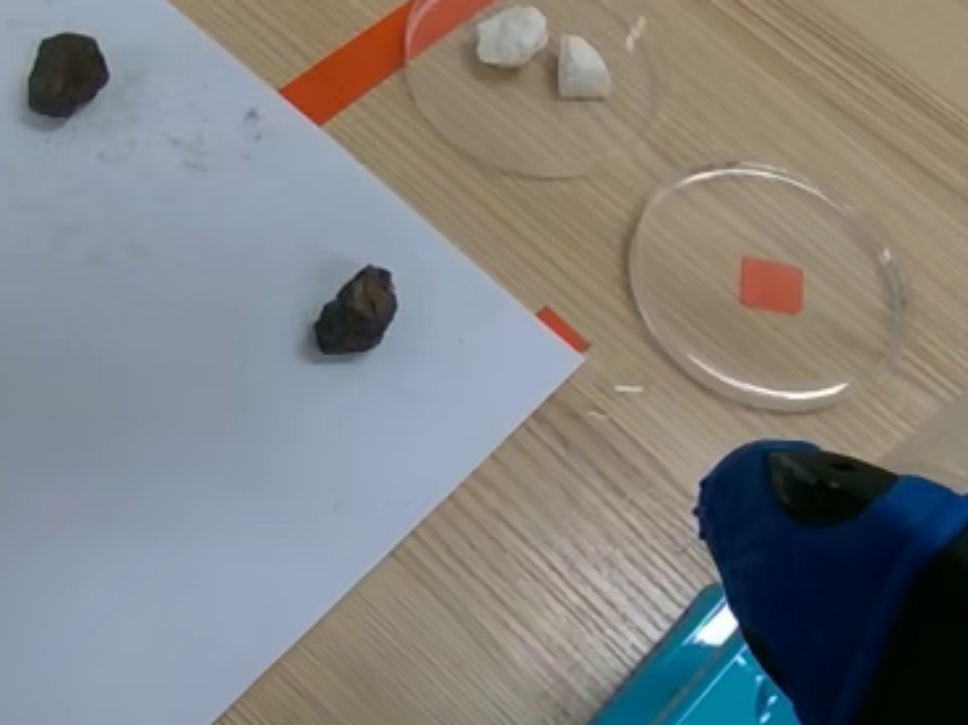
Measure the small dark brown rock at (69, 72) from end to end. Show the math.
Real size: about 2.6 cm
Endpoints: (69, 32), (69, 116)
Apparent size = 116 - 32 = 84 px
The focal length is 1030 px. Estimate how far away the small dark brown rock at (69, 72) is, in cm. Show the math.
Depth = focal length * real size / apparent size = 1030 * 2.6 / 84 = 31.9 cm
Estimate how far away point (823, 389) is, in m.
0.32
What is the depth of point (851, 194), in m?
0.35
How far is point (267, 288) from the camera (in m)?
0.31
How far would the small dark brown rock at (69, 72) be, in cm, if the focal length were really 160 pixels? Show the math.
Depth = focal length * real size / apparent size = 160 * 2.6 / 84 = 5.0 cm
